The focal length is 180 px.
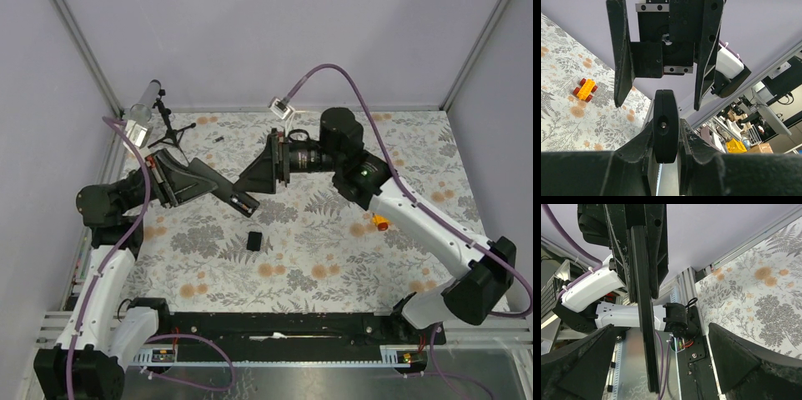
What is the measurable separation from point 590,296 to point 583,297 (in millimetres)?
16

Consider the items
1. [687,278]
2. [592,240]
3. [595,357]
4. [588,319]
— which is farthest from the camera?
[687,278]

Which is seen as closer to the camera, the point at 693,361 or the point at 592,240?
the point at 592,240

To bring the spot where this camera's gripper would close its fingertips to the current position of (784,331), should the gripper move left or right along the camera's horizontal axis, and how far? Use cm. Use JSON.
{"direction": "right", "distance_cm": 27.7}

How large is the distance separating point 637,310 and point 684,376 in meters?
0.26

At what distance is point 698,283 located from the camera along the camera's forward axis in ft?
2.32

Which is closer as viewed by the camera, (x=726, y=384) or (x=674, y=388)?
(x=726, y=384)

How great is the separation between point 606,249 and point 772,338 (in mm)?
628

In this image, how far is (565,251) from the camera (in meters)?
0.66

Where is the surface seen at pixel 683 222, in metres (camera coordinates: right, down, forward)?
(0.041, -0.278, 0.626)

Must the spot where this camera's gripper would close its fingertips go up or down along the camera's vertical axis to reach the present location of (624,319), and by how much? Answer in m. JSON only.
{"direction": "down", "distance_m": 0.025}

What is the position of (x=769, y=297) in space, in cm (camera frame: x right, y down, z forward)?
(26.6, -1.1, 49.0)

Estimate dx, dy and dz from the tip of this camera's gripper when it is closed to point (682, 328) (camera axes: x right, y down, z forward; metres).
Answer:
(0.039, 0.057, 0.363)

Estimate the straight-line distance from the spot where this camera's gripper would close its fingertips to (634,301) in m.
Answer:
0.04

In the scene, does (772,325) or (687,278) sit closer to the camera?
(772,325)

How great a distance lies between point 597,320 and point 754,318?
425 mm

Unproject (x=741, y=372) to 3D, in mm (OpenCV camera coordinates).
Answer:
(33, 33, 84)

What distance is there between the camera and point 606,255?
69.8 centimetres

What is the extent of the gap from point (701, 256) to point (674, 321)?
37.3 cm

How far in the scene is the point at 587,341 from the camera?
0.10 metres

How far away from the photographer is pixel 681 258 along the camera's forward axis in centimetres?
74.8

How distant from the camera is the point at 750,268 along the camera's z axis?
1.886 feet

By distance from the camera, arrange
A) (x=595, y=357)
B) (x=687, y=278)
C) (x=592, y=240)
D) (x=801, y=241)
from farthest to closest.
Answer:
(x=687, y=278) > (x=801, y=241) > (x=592, y=240) > (x=595, y=357)

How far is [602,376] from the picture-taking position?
0.11 metres

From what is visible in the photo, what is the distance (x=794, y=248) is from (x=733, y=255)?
196mm

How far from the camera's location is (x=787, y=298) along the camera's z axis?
457 millimetres

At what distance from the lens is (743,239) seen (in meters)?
0.68
